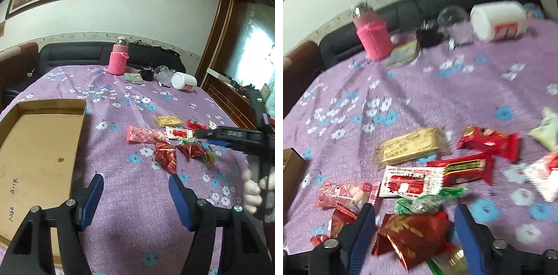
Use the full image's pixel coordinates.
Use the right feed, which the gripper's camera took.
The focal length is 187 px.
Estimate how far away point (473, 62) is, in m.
0.300
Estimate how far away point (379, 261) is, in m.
0.163
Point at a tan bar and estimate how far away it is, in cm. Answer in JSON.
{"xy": [411, 146], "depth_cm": 22.1}
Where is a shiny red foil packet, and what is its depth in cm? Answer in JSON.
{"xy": [416, 233], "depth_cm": 13.7}
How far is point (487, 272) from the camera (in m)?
0.061
